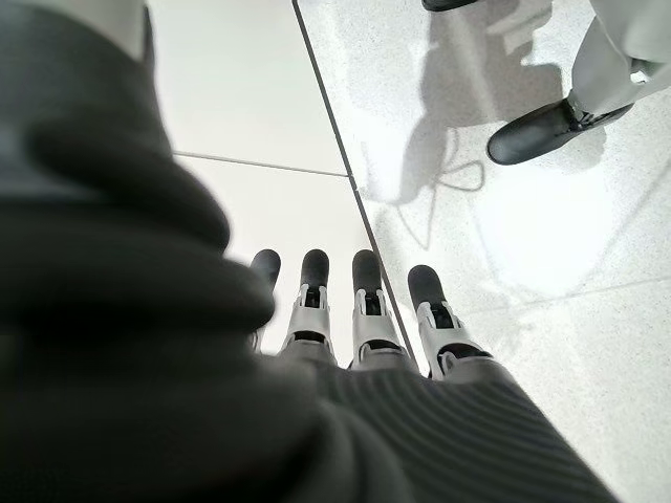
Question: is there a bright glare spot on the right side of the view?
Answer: Yes, there is.

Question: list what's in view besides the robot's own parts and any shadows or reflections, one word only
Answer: Floor

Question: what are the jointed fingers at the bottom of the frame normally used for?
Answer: They're used for grasping and holding objects.

Question: Please report the distance between the lens and the floor at (503, 241). I need it in millimeters. Leave out the unit.
Answer: 524

Question: Straight-line distance, the spot at pixel (645, 385) to the floor at (503, 241) in millimeters? Leave out the unit.
Answer: 295

Question: How far away does the spot at pixel (295, 49) sit from the point where this was shot in millimeters? Leave out the unit.
Answer: 518

